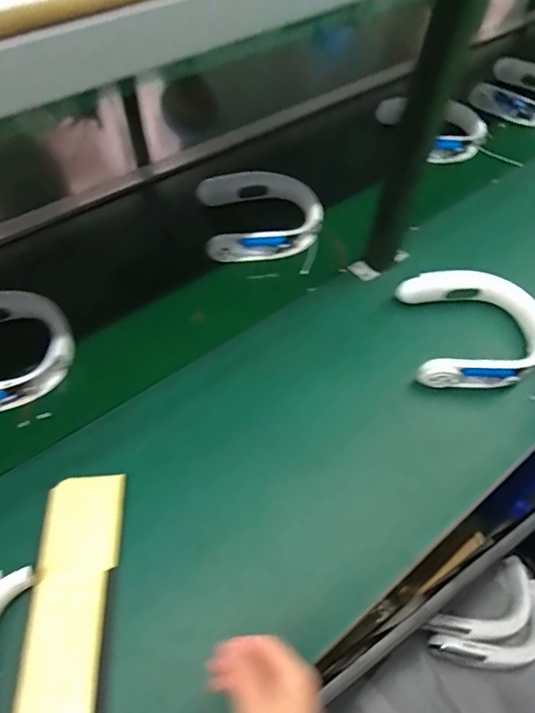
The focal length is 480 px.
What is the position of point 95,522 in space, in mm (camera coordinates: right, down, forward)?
(-205, 198, 564)

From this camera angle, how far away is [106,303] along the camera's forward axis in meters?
1.270

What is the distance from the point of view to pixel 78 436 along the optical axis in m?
0.648

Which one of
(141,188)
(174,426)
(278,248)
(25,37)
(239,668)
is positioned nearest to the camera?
(25,37)

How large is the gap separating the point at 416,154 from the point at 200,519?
2.100ft

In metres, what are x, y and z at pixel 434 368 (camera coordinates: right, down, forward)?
(0.231, 0.017, 0.658)

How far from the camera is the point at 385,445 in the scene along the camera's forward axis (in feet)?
2.645

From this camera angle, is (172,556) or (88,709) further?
(172,556)

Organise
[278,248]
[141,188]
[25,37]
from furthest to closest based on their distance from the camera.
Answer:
[141,188] → [278,248] → [25,37]

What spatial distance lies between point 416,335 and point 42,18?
0.648 meters

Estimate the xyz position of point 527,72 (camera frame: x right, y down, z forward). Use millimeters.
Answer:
(648, -706, 1202)

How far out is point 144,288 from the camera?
1.304 metres

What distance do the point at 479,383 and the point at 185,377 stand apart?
0.429 m

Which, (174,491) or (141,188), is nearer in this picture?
(174,491)

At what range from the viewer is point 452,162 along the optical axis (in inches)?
40.74

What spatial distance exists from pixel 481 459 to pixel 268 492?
35.6 cm

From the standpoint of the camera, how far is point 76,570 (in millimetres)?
536

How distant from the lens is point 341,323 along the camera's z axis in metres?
0.785

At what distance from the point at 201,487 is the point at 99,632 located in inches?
11.44

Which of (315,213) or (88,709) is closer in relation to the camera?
(88,709)

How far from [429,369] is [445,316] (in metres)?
0.173

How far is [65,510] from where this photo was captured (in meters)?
0.571

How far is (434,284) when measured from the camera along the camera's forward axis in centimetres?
75.0
